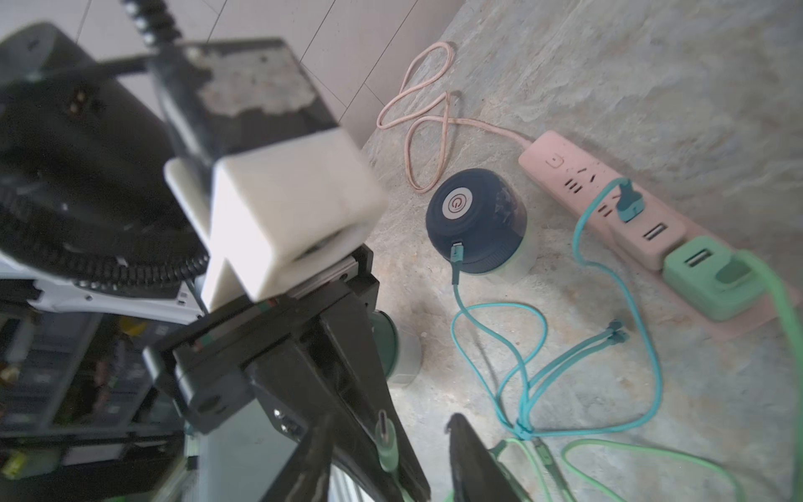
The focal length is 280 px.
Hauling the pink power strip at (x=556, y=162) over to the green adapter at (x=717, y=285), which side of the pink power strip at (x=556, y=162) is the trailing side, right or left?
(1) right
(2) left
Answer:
2
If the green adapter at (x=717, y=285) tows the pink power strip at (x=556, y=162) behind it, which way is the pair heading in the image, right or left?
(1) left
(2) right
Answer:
2
